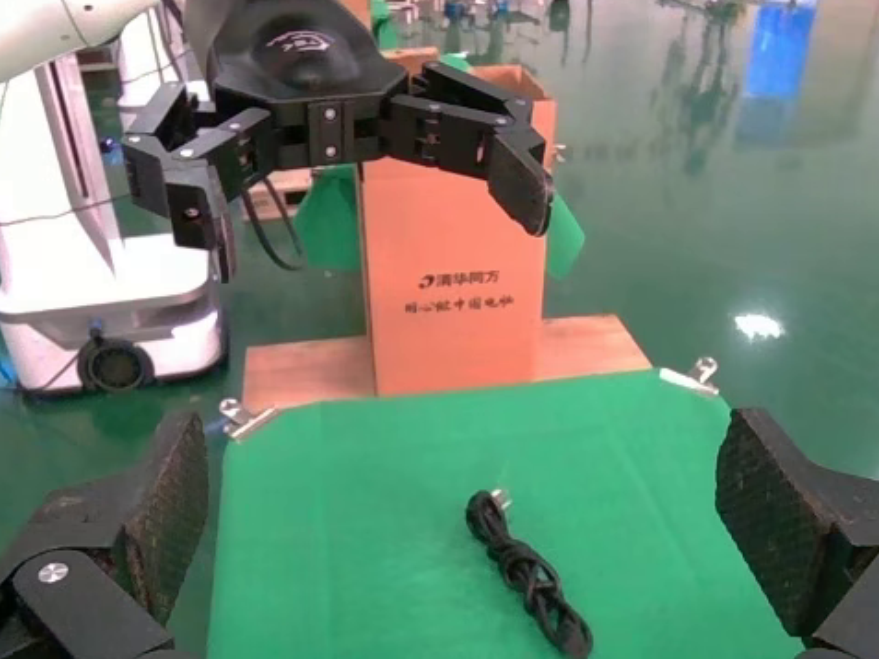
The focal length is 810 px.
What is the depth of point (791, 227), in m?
2.709
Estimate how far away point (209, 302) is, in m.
2.360
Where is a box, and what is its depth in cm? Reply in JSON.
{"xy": [452, 258], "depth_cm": 183.4}
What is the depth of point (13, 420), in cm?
234.1
